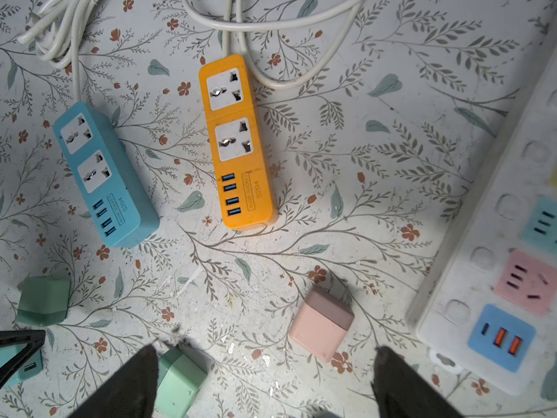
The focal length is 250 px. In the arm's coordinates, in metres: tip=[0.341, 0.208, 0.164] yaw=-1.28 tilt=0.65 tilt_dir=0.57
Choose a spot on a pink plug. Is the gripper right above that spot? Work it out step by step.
Pink plug: pixel (320, 327)
Spot straight below the gripper: (296, 297)
Gap right in the picture ≈ 0.021 m
Gap up in the picture ≈ -0.019 m
Picture right, in the arm's axes = (cos(yaw), sin(yaw)) = (cos(-1.28), sin(-1.28)) = (0.287, -0.958)
Picture up, in the arm's axes = (-sin(yaw), cos(yaw)) = (0.958, 0.287)
Move = gap right · picture right + gap up · picture up = 0.021 · (0.287, -0.958) + (-0.019) · (0.958, 0.287) = (-0.012, -0.026) m
Target = tip + move = (0.341, 0.208) + (-0.012, -0.026) = (0.329, 0.182) m
Distance to move = √((-0.012)² + (-0.026)²) = 0.029 m
Lined up (within 0.02 m)? 0.029 ≥ 0.02, so no
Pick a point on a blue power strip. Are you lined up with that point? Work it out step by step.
Blue power strip: pixel (104, 173)
Spot straight below the gripper: (296, 297)
Gap right in the picture ≈ -0.199 m
Gap up in the picture ≈ 0.119 m
Picture right, in the arm's axes = (cos(yaw), sin(yaw)) = (cos(-1.28), sin(-1.28)) = (0.287, -0.958)
Picture up, in the arm's axes = (-sin(yaw), cos(yaw)) = (0.958, 0.287)
Move = gap right · picture right + gap up · picture up = -0.199 · (0.287, -0.958) + 0.119 · (0.958, 0.287) = (0.057, 0.225) m
Target = tip + move = (0.341, 0.208) + (0.057, 0.225) = (0.398, 0.433) m
Distance to move = √(0.057² + 0.225²) = 0.232 m
Lined up (within 0.02 m)? 0.232 ≥ 0.02, so no
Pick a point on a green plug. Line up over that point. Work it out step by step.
Green plug: pixel (179, 389)
Spot straight below the gripper: (296, 297)
Gap right in the picture ≈ -0.106 m
Gap up in the picture ≈ -0.075 m
Picture right, in the arm's axes = (cos(yaw), sin(yaw)) = (cos(-1.28), sin(-1.28)) = (0.287, -0.958)
Picture up, in the arm's axes = (-sin(yaw), cos(yaw)) = (0.958, 0.287)
Move = gap right · picture right + gap up · picture up = -0.106 · (0.287, -0.958) + (-0.075) · (0.958, 0.287) = (-0.102, 0.080) m
Target = tip + move = (0.341, 0.208) + (-0.102, 0.080) = (0.239, 0.288) m
Distance to move = √((-0.102)² + 0.080²) = 0.130 m
Lined up already (within 0.02 m)? 0.130 ≥ 0.02, so no
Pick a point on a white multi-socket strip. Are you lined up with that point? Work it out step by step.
White multi-socket strip: pixel (540, 231)
Spot straight below the gripper: (296, 297)
Gap right in the picture ≈ 0.181 m
Gap up in the picture ≈ 0.052 m
Picture right, in the arm's axes = (cos(yaw), sin(yaw)) = (cos(-1.28), sin(-1.28)) = (0.287, -0.958)
Picture up, in the arm's axes = (-sin(yaw), cos(yaw)) = (0.958, 0.287)
Move = gap right · picture right + gap up · picture up = 0.181 · (0.287, -0.958) + 0.052 · (0.958, 0.287) = (0.102, -0.158) m
Target = tip + move = (0.341, 0.208) + (0.102, -0.158) = (0.443, 0.050) m
Distance to move = √(0.102² + (-0.158)²) = 0.188 m
Lined up (within 0.02 m)? 0.188 ≥ 0.02, so no
